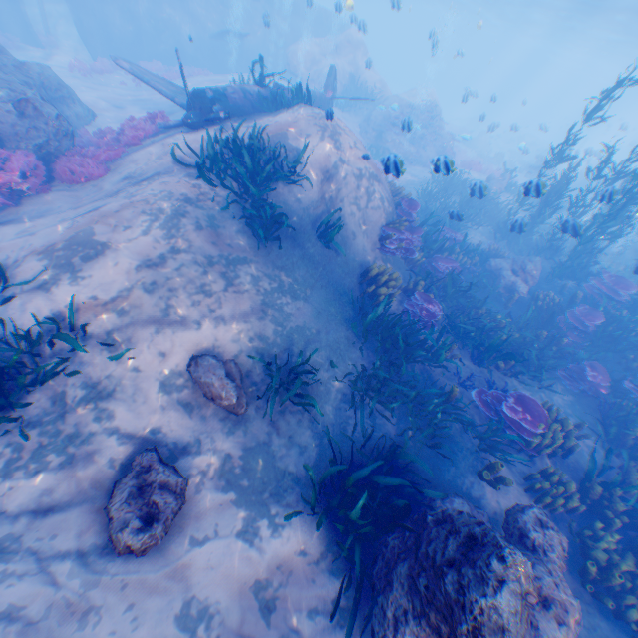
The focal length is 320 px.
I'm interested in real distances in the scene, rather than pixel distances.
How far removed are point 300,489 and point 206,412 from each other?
6.95 ft

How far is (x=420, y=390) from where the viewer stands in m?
7.30

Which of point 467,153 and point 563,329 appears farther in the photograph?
point 467,153

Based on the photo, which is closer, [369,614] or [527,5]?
[369,614]

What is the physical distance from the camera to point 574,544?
605 cm

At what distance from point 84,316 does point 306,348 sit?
4.16 meters

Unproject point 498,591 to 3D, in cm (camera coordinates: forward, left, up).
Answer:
(325, -183, -278)

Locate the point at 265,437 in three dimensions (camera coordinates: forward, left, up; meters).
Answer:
(5.89, 0.99, -2.18)

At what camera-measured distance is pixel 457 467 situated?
6594mm

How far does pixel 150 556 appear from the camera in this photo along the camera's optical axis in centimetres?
408

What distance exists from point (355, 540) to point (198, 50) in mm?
32998

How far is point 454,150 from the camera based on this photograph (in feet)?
95.6

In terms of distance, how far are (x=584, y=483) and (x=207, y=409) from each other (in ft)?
26.0

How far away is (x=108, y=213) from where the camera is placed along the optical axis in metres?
6.84

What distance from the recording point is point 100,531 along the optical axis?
4.11 metres

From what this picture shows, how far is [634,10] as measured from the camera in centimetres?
2523

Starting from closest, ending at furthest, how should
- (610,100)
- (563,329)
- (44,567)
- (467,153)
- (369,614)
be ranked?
(44,567), (369,614), (563,329), (610,100), (467,153)

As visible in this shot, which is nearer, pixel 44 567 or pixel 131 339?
pixel 44 567

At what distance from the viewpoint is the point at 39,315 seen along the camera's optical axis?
5453mm

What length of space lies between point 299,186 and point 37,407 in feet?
24.0

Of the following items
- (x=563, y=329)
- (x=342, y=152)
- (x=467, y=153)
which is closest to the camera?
(x=342, y=152)

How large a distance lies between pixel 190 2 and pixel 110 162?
76.3 feet

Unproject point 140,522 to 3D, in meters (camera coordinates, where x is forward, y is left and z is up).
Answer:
(4.10, 2.30, -2.62)
